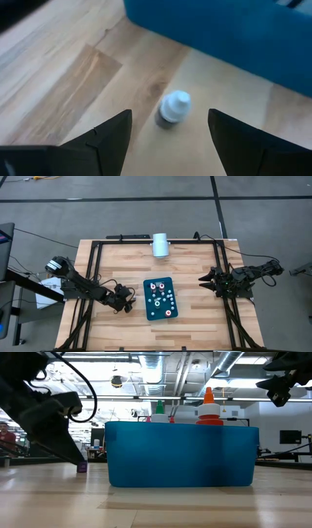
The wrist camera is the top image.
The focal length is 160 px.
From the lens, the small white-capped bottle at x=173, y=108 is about 9 centimeters away.
